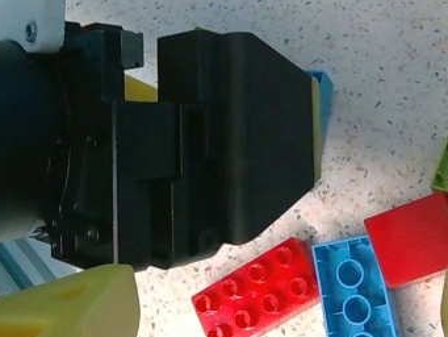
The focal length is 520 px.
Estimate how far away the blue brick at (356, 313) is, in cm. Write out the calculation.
Physical size ≈ 3.1 cm
Edge pixels: (325, 319), (392, 308)
Size in the image = √((392 − 325)² + (319 − 308)²) = 68 px
Distance = focal length × physical size ÷ size in the image = 520 × 3.1 ÷ 68 = 23.7 cm
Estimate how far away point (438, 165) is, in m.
0.241
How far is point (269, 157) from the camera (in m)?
0.150
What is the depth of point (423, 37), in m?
0.292
